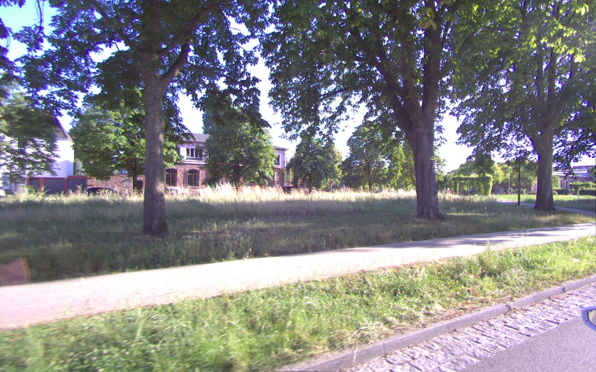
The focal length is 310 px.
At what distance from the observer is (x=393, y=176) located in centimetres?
4301

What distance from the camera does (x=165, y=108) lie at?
10896 mm

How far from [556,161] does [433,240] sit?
25346 mm

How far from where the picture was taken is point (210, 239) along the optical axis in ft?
22.0

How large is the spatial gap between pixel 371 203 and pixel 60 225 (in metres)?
14.8

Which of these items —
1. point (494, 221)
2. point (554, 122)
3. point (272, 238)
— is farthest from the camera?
point (554, 122)

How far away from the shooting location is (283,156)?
51.5 m

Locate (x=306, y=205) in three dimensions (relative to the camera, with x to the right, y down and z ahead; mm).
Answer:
(312, 766, 14269)

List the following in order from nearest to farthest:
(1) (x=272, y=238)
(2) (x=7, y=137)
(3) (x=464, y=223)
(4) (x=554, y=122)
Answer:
(1) (x=272, y=238), (3) (x=464, y=223), (4) (x=554, y=122), (2) (x=7, y=137)

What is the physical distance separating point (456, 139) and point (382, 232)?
60.2 feet

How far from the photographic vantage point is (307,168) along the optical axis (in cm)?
3630

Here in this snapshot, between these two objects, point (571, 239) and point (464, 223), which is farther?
point (464, 223)

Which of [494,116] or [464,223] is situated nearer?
[464,223]

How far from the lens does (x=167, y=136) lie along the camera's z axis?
11.4 metres

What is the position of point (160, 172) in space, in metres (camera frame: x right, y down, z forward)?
(-3.34, -0.37, 7.30)

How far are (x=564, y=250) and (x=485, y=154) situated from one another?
54.6ft

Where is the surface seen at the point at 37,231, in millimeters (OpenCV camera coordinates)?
(-6414, 1021, 7448)

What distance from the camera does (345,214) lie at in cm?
1264

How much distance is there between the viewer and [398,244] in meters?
7.75

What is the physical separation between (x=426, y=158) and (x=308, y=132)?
15.9 ft

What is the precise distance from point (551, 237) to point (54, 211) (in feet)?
51.1

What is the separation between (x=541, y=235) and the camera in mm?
9594

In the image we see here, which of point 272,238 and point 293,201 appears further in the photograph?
point 293,201
